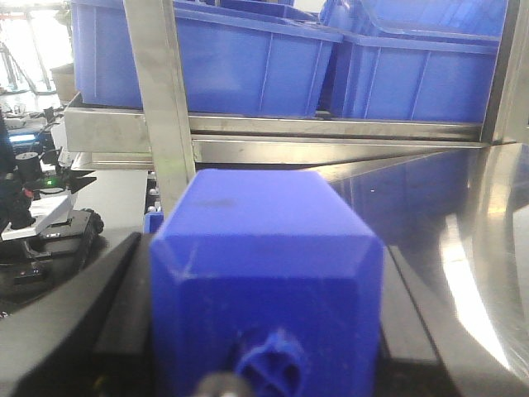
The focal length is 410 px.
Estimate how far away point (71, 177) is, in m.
1.123
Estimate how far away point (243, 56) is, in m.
0.693
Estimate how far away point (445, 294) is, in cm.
40.3
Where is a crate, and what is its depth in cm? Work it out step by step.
Location: (388, 78)
Edge pixels: (410, 119), (416, 40)
Apparent size = sqrt((416 - 410)^2 + (119 - 40)^2) = 79 px
True size: about 13.9 cm
Distance = focal length * true size / apparent size = 410 * 13.9 / 79 = 72.1 cm
